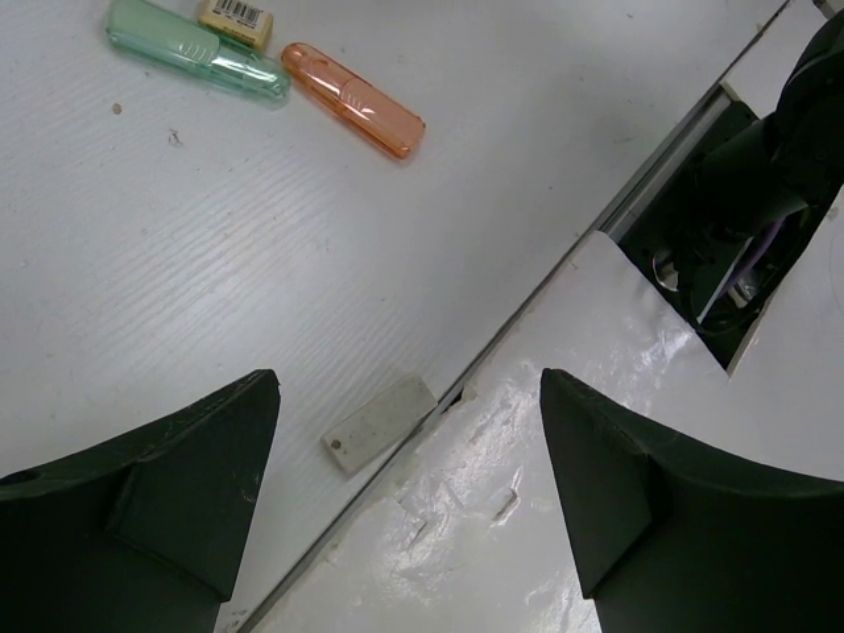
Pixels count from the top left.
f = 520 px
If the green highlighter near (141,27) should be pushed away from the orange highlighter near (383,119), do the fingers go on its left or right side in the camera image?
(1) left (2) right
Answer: 2
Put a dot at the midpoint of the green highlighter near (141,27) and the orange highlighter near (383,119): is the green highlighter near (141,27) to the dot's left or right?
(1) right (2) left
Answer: 2
